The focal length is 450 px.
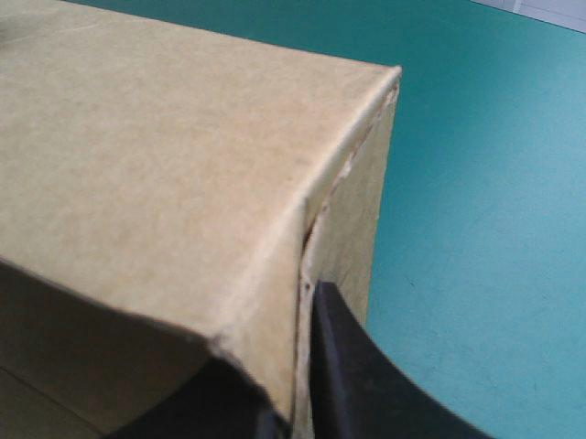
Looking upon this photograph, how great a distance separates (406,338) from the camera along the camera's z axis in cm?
26.2

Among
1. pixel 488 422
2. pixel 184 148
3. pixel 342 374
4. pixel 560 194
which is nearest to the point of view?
pixel 342 374

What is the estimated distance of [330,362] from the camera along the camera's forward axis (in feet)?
0.269

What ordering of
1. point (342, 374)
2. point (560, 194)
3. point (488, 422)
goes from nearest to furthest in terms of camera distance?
1. point (342, 374)
2. point (488, 422)
3. point (560, 194)

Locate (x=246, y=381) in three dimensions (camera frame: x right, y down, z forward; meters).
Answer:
(-0.007, 0.030, 0.073)

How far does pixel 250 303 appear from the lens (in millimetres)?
78

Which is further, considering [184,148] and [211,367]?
[184,148]

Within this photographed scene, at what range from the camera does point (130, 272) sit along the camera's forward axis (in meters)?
0.083

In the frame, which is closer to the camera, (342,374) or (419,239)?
(342,374)

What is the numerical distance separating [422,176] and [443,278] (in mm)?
89

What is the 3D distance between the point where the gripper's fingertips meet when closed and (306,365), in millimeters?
22

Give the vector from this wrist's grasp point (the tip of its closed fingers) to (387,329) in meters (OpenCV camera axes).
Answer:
(0.055, 0.045, 0.144)

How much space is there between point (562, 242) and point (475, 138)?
108 mm

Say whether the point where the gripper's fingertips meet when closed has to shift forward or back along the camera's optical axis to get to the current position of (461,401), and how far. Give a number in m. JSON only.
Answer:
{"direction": "forward", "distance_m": 0.114}

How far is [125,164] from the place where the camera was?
4.24 inches

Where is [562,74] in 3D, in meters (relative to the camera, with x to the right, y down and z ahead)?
(0.250, -0.115, 0.422)

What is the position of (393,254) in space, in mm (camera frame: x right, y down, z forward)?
(66, 37, 296)

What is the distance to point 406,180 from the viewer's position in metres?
0.340

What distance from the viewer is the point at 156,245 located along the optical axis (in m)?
0.088

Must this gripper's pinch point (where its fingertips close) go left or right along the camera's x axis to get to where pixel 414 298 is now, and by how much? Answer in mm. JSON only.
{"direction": "right", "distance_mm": 73}

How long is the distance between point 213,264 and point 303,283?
0.082ft

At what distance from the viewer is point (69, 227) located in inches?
3.59

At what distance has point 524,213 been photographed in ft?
1.012

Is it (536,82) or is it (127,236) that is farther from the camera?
(536,82)

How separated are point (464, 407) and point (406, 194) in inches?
5.74

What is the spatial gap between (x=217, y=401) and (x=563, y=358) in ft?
0.803

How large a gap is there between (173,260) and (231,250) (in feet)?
0.035
